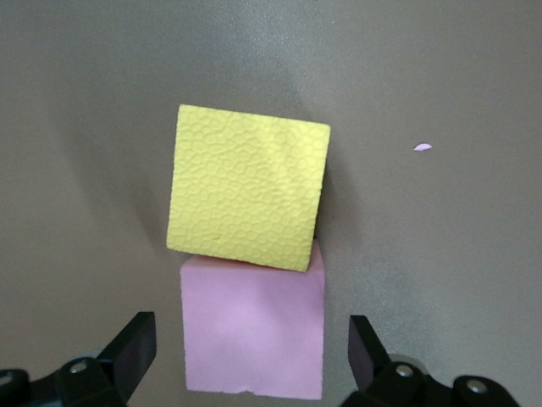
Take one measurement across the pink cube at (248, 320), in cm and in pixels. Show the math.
Actual size ≈ 6.2 cm
Endpoints: (183, 320), (323, 320)
Size in the image = 323 - 183 = 140 px
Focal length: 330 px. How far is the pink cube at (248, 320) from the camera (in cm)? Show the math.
Distance = focal length · actual size / size in the image = 330 · 6.2 / 140 = 14.6 cm
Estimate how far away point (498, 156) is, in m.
0.181
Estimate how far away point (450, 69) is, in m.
0.177
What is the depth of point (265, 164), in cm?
13.0
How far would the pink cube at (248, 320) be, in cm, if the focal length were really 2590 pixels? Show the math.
Distance = focal length · actual size / size in the image = 2590 · 6.2 / 140 = 114.7 cm
